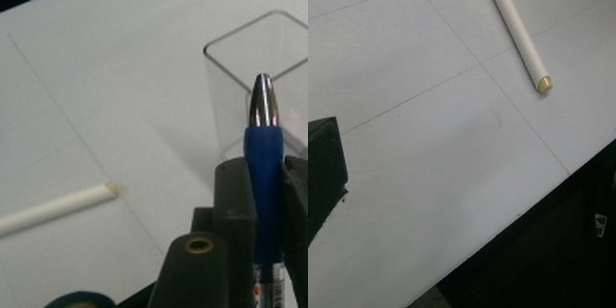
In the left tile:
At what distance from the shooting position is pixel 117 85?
362 millimetres

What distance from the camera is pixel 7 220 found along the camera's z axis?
284 millimetres

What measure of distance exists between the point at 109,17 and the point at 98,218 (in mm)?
258

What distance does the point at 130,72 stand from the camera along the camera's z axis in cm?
37.1

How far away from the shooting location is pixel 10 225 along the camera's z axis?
0.284 m

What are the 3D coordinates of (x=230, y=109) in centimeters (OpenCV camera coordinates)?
(4.7, -2.7, 21.5)

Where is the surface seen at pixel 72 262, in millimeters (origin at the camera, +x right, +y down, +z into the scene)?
(-53, 74, 260)

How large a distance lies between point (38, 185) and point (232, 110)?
0.563 ft

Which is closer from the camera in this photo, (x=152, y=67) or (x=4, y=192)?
(x=4, y=192)

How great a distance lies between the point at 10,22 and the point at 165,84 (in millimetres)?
225

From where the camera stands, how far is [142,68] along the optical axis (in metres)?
0.370

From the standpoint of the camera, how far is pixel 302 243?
0.241ft

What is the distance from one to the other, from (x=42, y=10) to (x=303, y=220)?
465 mm

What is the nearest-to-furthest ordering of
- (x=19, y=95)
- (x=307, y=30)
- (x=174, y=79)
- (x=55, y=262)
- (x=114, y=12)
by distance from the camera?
(x=307, y=30) → (x=55, y=262) → (x=174, y=79) → (x=19, y=95) → (x=114, y=12)

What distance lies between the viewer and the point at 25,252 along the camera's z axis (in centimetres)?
27.4

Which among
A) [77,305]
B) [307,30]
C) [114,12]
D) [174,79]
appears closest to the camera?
[77,305]

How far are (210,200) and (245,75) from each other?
9.2 cm

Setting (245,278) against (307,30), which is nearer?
(245,278)

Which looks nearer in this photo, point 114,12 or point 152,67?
point 152,67

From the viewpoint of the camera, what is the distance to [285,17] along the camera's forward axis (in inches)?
8.27

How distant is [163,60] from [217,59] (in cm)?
16.1

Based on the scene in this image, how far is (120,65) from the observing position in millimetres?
380

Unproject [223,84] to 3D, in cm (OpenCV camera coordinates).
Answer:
(4.0, -4.0, 20.3)
